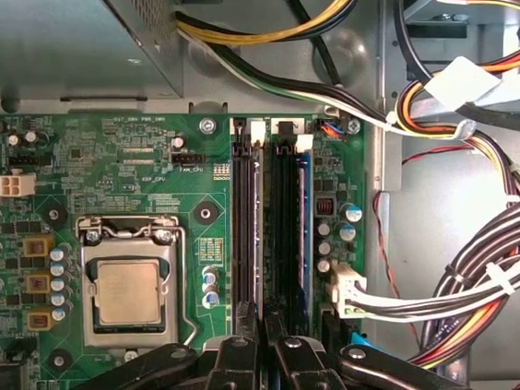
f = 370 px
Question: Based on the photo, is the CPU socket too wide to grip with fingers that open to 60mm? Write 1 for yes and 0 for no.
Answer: 0

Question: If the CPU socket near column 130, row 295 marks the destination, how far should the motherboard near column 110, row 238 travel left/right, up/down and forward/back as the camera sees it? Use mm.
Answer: 10mm to the right, 28mm down, 1mm back.

